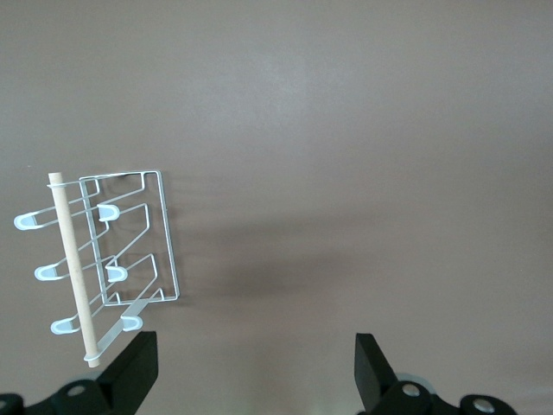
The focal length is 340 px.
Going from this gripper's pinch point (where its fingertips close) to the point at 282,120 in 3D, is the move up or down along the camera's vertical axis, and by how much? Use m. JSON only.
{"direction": "up", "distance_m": 0.209}

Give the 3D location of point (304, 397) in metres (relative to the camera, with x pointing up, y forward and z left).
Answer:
(-0.360, 0.644, -0.049)

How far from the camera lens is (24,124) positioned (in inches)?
21.16

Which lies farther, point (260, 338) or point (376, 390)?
point (260, 338)

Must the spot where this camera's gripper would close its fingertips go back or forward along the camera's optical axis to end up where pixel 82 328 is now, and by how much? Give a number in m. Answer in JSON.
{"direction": "forward", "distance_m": 0.252}

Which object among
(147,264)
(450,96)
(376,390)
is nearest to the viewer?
(376,390)

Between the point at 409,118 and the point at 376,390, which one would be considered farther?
the point at 409,118

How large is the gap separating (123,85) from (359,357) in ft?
1.782

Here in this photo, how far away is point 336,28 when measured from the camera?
515 millimetres

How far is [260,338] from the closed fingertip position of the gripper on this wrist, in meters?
0.486

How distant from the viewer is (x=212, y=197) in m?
0.565

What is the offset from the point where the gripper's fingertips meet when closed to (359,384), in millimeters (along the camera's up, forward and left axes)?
(-14, -17, -46)

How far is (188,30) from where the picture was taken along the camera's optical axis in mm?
513

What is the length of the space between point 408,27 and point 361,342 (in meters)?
0.527

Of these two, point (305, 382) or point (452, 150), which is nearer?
point (452, 150)

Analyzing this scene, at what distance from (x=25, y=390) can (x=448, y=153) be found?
88.3 centimetres

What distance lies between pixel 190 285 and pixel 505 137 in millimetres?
592

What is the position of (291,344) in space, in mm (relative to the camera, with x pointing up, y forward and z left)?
(-247, 621, -23)

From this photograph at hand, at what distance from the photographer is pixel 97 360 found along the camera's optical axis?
437mm

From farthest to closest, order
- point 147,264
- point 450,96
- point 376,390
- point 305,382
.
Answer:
point 305,382 → point 147,264 → point 450,96 → point 376,390

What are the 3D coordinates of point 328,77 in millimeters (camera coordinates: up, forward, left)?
(212, 529, -79)

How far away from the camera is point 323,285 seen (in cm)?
59.9

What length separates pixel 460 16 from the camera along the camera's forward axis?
51.3 cm

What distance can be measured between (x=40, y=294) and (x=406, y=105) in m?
0.713

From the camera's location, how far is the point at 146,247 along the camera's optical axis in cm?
57.9

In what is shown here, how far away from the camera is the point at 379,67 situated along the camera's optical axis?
527 mm

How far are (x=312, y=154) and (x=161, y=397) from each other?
540mm
